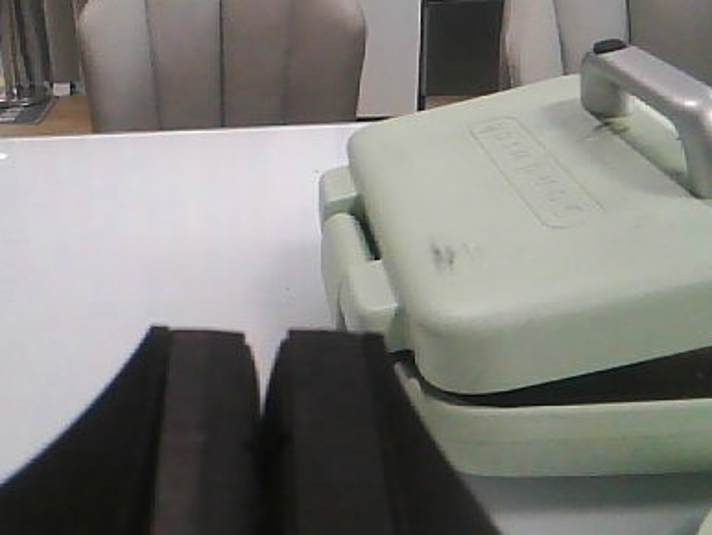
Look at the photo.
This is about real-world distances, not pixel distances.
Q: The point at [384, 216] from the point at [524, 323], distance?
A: About 4.6 inches.
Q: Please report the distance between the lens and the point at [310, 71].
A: About 60.1 inches.
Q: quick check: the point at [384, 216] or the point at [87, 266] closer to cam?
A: The point at [384, 216].
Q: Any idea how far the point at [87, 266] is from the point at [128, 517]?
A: About 22.5 inches.
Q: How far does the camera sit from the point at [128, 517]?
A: About 2.9 inches.
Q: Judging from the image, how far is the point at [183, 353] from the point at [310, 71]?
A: About 57.5 inches.
